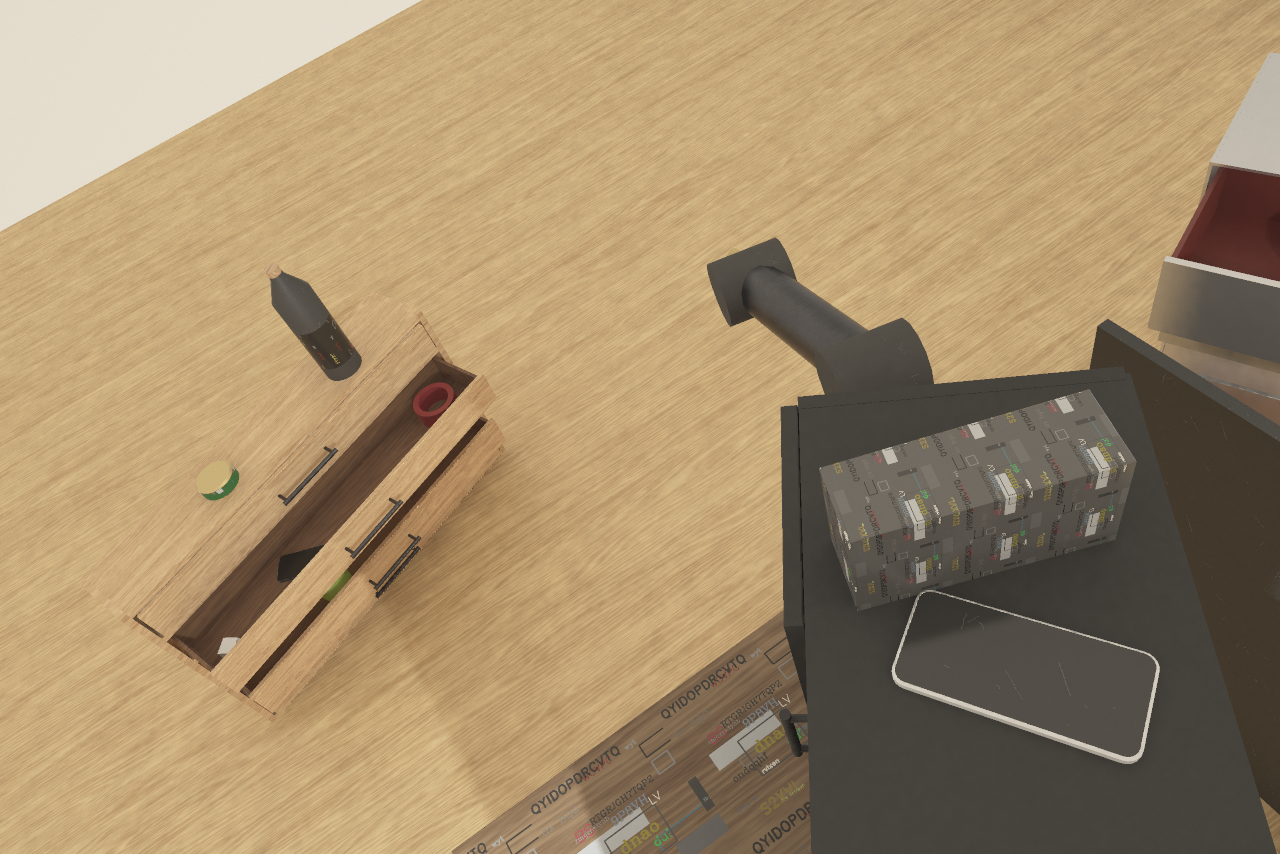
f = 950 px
Given the phone at (1029, 675) and pixel (343, 734), return the one closer to the camera.
the phone at (1029, 675)

Given pixel (789, 689) and the box at (977, 499), return the one closer to the camera.
the box at (977, 499)

Given pixel (733, 97) and pixel (983, 572), return the one closer to the camera.
pixel (983, 572)

Given pixel (1205, 580) and pixel (1029, 409), return the one closer to the camera.
pixel (1029, 409)

Find the depth of pixel (900, 734). (in cm)
60.5cm

How far apart, point to point, are the phone at (1029, 675) and the box at (977, 499) in cm?
12.0cm

